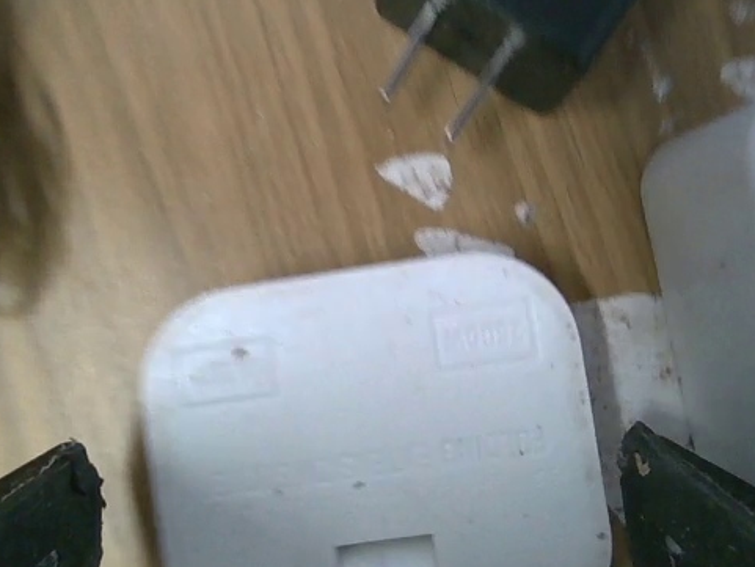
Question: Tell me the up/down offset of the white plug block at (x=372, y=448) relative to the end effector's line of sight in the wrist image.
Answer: 0.009 m up

